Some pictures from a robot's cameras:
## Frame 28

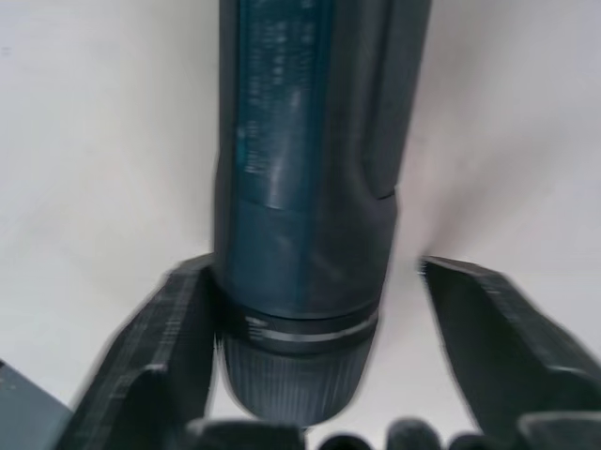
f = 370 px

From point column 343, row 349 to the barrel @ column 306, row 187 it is 4 cm.
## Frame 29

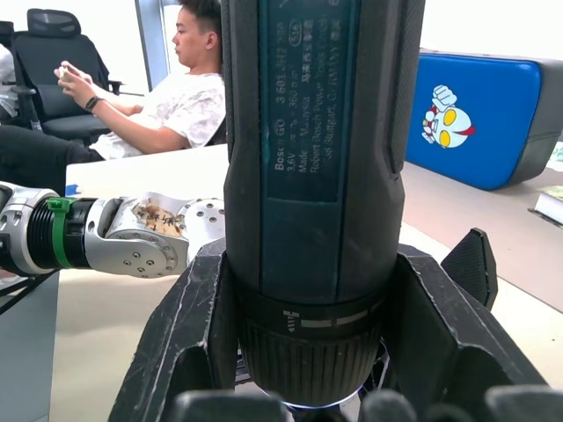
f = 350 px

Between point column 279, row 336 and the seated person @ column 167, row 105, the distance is 133 cm.
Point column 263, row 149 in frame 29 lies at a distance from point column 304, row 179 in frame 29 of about 1 cm.
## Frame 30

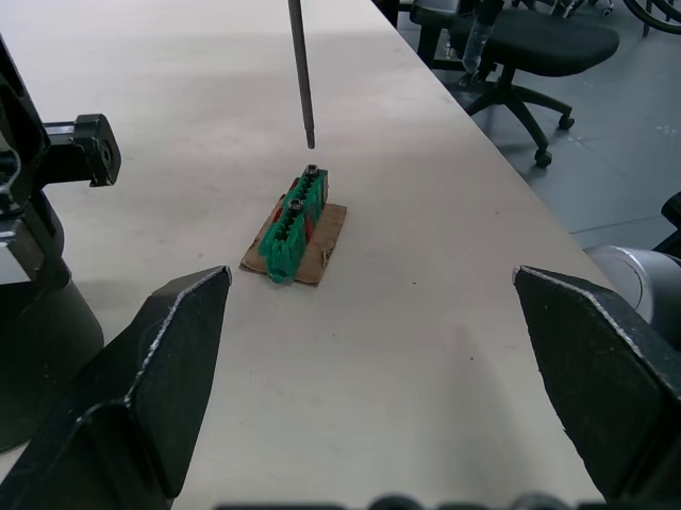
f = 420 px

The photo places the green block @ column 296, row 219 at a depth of 14 cm.
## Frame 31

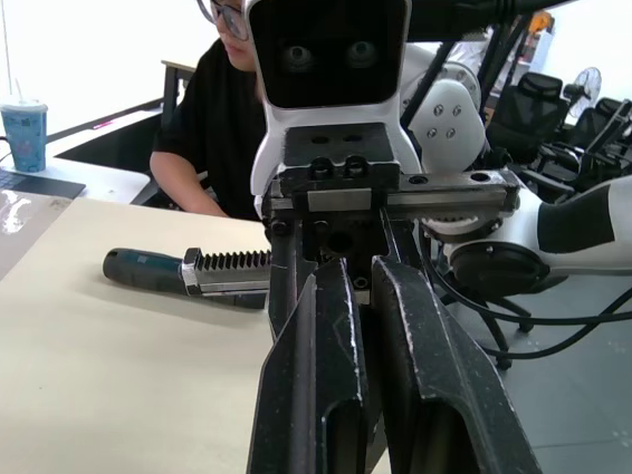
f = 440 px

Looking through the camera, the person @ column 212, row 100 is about 92 cm away.
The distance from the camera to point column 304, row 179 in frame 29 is 6 cm.
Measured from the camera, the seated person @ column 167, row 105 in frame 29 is 126 cm away.
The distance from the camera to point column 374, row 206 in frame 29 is 6 cm.
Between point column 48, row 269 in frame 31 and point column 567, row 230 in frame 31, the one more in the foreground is point column 567, row 230 in frame 31.
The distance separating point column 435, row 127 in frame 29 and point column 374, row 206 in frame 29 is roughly 59 cm.
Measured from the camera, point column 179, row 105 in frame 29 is 123 cm away.
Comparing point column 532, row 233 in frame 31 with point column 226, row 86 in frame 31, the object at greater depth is point column 226, row 86 in frame 31.
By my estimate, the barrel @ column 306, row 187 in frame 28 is 6 cm from the camera.
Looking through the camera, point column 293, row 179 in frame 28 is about 6 cm away.
